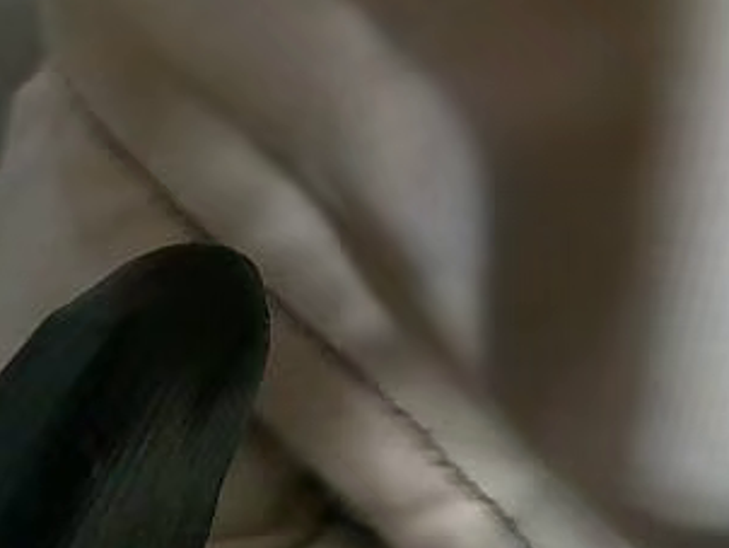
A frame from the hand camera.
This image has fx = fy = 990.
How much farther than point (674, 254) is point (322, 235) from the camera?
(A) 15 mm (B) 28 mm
(B)
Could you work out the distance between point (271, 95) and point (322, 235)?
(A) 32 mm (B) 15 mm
(B)
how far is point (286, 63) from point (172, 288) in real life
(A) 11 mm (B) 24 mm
(B)
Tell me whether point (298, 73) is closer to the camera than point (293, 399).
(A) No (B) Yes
(B)
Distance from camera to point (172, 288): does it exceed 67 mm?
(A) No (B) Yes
(B)
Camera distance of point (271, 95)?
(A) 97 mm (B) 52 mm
(A)
